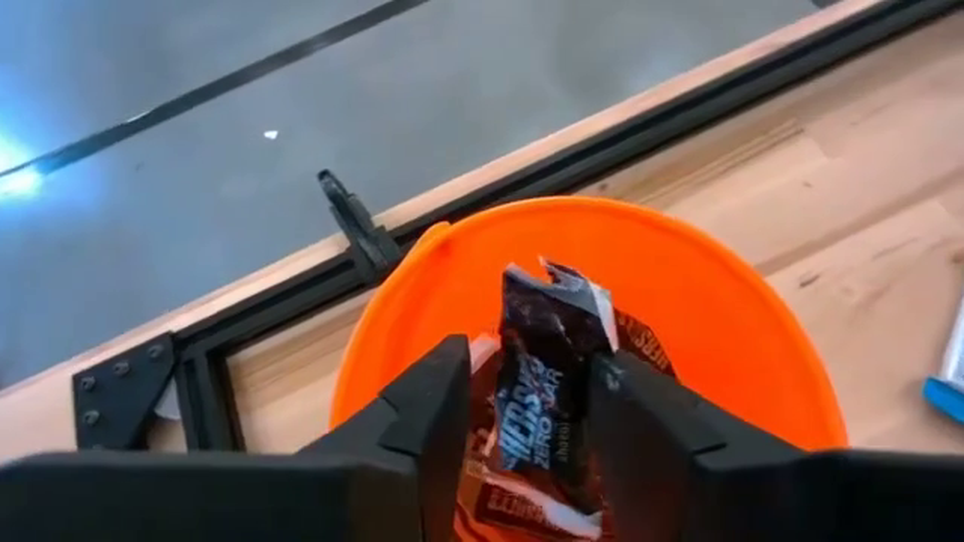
jaw tips to the orange cup @ (708, 325) forward along the approach axis (inches) = 2.1
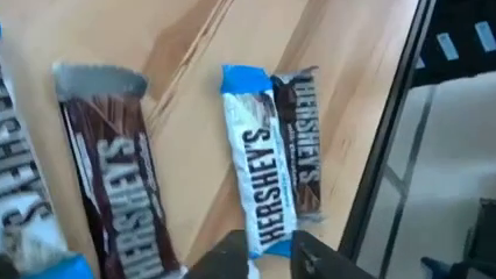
jaw tips to the blue-and-white bar @ (259, 171) forward along the approach axis (inches) = 2.8
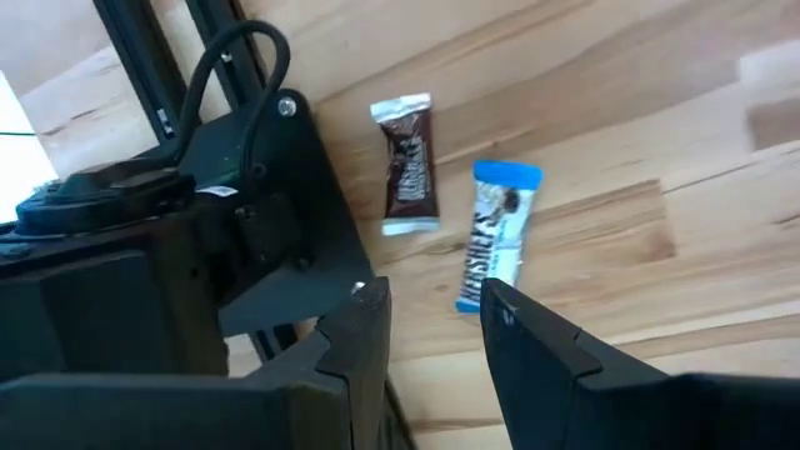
jaw tips to the black frame rail @ (138, 75) forward along the approach axis (inches) = 5.8
